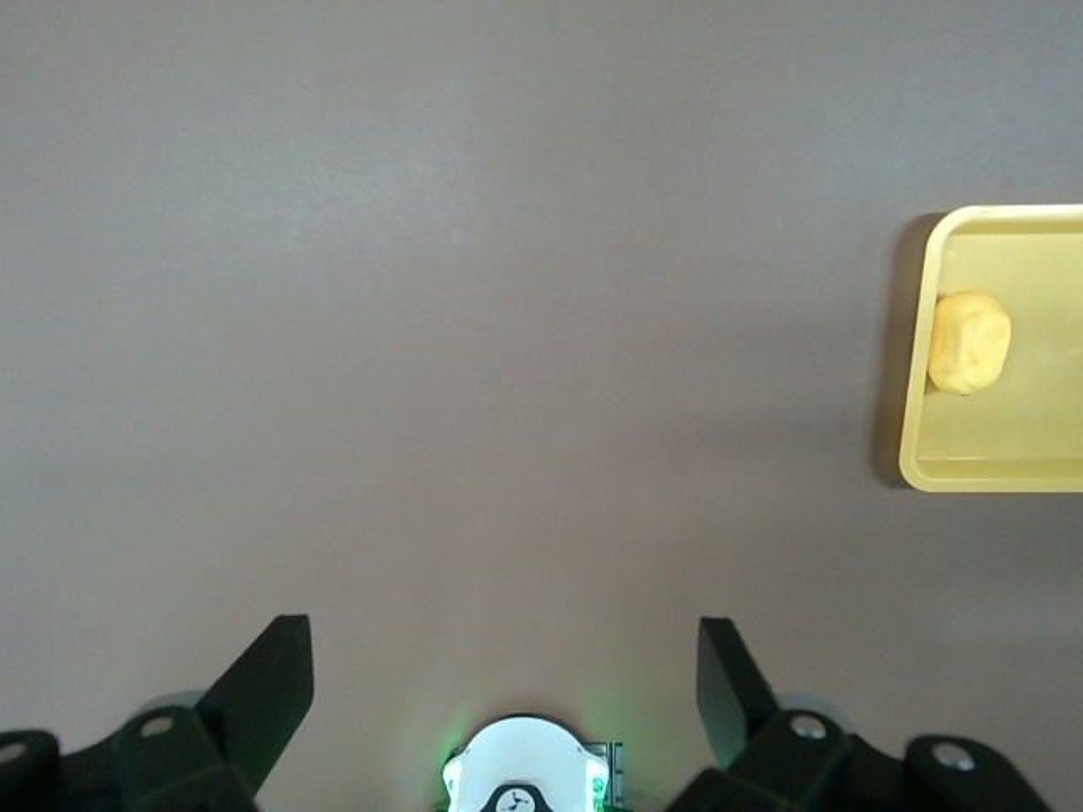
Operator: How much does the yellow potato measure along its longest side? No need to be exact.
Robot: 87 millimeters
